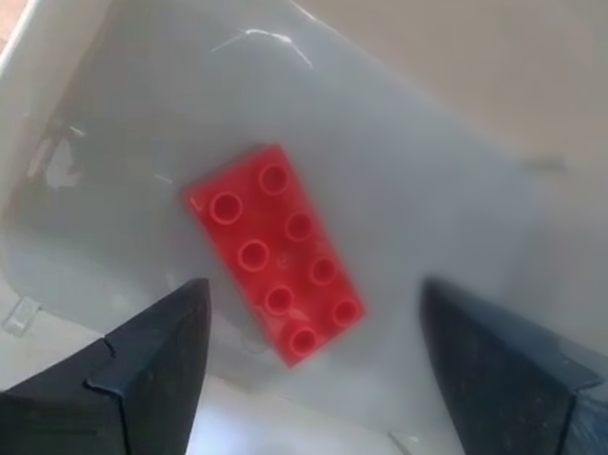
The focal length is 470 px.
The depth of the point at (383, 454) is 0.194 meters.
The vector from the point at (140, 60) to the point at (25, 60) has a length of 0.049 meters.
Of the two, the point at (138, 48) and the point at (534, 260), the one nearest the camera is the point at (138, 48).
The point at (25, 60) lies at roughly 0.095 meters from the camera.
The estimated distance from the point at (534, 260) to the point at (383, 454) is 0.100 meters.
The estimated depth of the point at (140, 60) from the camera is 0.141 meters.
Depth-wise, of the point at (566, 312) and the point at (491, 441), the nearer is the point at (491, 441).
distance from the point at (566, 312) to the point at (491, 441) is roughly 0.118 meters
